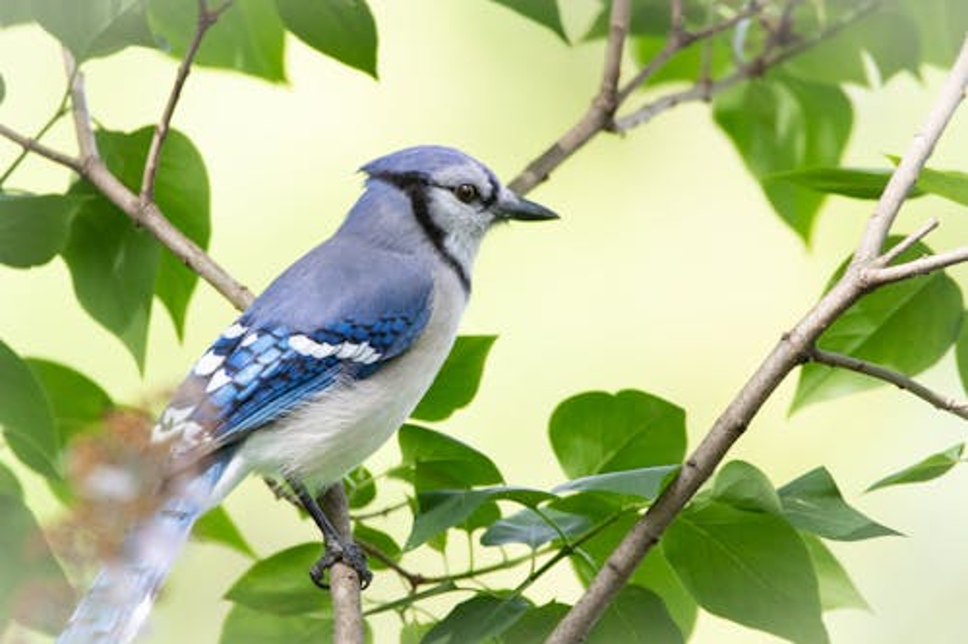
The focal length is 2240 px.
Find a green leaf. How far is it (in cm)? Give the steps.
Pixel: (132, 250)
Edges: (117, 335), (169, 132)
Apparent span = sqrt((169 - 117)**2 + (335 - 132)**2) = 210 px
Actual span ~ 7.3 cm
Depth = focal length * actual span / apparent span = 2240 * 7.3 / 210 = 77.9 cm
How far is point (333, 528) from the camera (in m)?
0.787
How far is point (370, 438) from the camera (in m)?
0.829
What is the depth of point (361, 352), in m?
0.841
